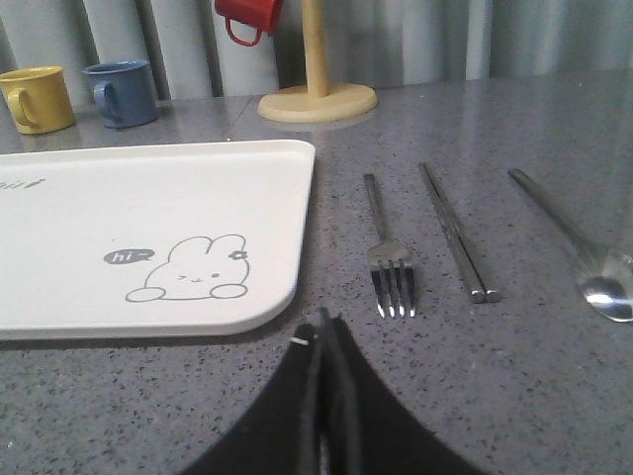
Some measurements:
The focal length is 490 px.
If the image is given a quarter turn counterclockwise, would the fork at (x=390, y=257) end up above or below the spoon at (x=603, y=269)?
below
Which direction should the spoon at (x=603, y=269) be nudged, left or right, to bring it sideways toward the fork at (x=390, y=257) in the picture?
left
